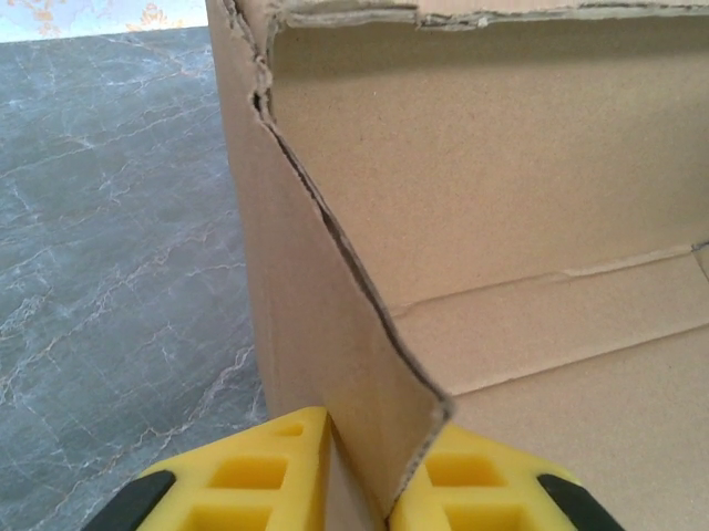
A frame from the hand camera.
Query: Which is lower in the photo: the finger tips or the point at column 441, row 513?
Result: The point at column 441, row 513.
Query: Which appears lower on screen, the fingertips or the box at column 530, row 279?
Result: The fingertips.
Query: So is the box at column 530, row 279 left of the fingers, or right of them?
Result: Right.
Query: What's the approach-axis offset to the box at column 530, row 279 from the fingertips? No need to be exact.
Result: 5 in forward.
